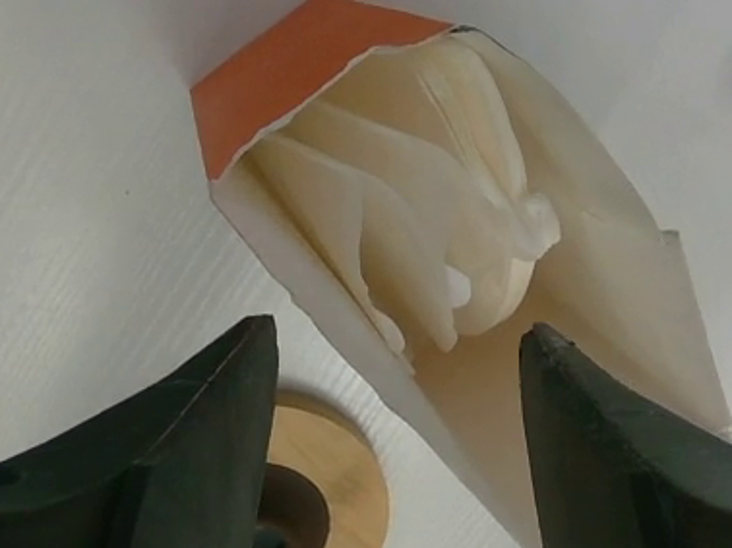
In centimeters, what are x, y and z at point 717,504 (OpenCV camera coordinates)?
(3.0, 1.9, 6.3)

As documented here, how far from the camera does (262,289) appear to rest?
28.2cm

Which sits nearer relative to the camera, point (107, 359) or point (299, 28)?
point (299, 28)

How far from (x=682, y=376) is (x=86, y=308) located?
19.7cm

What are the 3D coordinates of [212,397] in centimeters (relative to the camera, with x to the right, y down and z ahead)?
(-2.1, 1.7, 10.3)

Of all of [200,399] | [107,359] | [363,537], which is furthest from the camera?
[363,537]

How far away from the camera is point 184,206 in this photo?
10.40 inches

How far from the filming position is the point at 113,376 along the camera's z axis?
0.282 metres

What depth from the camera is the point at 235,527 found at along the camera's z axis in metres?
0.117

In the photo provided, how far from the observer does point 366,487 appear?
1.035 feet

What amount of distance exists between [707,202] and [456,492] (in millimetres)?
166

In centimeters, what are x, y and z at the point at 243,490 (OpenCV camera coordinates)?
(-2.0, 3.5, 12.3)

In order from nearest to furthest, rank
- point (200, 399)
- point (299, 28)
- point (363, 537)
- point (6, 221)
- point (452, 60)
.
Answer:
point (200, 399)
point (452, 60)
point (299, 28)
point (6, 221)
point (363, 537)

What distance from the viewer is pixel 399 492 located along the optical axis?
0.333 metres

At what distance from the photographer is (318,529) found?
1.030 ft

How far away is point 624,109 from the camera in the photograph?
287mm

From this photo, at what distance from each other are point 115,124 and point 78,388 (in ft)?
0.325

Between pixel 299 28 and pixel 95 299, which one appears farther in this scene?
pixel 95 299

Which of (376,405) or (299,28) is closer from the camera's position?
(299,28)

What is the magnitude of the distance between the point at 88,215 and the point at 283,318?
79 mm

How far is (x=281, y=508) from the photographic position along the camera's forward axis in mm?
301

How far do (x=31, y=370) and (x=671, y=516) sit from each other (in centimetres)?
25.5
